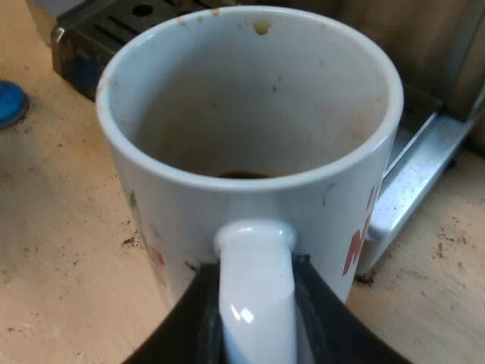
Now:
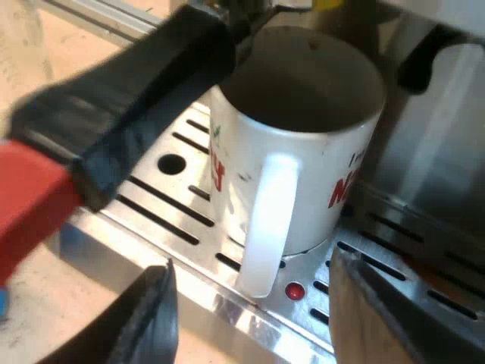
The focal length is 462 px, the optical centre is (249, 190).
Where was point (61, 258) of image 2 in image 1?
[73, 86]
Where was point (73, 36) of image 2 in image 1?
out of view
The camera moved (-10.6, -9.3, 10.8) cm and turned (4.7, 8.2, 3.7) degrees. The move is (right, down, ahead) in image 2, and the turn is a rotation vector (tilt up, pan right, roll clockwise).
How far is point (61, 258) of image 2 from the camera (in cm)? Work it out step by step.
Match in image 1: (73, 86)
Lens distortion: small
Corrected for the turn = (73, 86) rotated by (-4.7, -8.2, -3.7) degrees = (-10, 134)
Disparity in y = 134 - 258 = -124 px
Pixels from centre = 134 - 190 = -56 px
Depth = (focal length × move down - pixels from centre × move ahead) / disparity = (462 × (-9.3) - (-56) × 10.8) / (-124) = (-4296.6 - (-604.8)) / (-124) = -3691.8 / (-124) = 29.8 cm
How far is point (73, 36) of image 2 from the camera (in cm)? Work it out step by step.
Match in image 1: out of view, so can't triangulate
Estimated depth ≈ 46.7 cm
